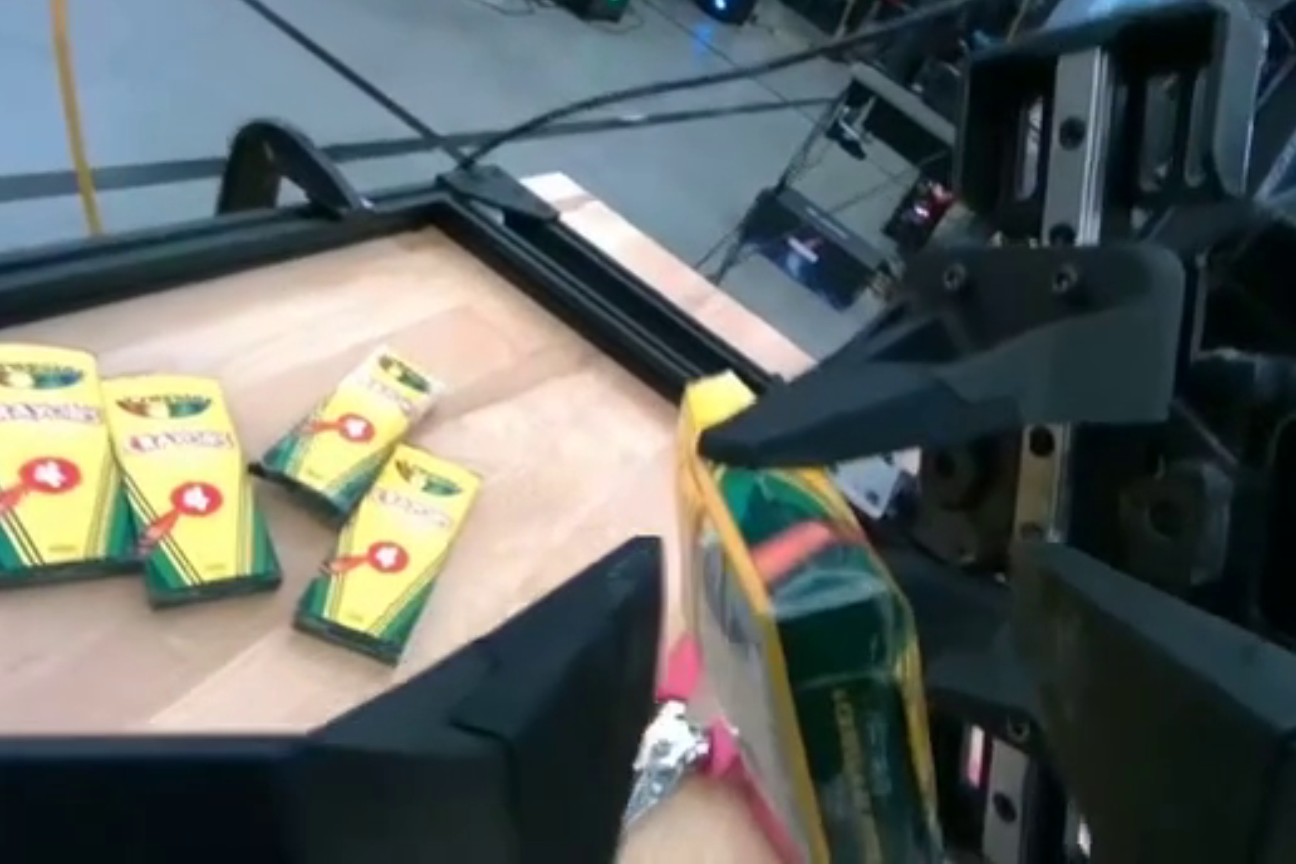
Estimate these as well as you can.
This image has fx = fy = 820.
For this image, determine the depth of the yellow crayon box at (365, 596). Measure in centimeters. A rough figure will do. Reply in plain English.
Looking through the camera, the yellow crayon box at (365, 596) is about 28 cm away.
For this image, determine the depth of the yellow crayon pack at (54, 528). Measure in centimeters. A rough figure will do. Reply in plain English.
Looking through the camera, the yellow crayon pack at (54, 528) is about 25 cm away.
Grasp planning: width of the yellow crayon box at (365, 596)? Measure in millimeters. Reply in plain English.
A gripper closing on the yellow crayon box at (365, 596) needs an opening of about 37 mm.
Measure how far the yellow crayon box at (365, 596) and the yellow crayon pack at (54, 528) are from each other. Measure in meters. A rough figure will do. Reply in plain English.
The straight-line distance between the yellow crayon box at (365, 596) and the yellow crayon pack at (54, 528) is 0.09 m.
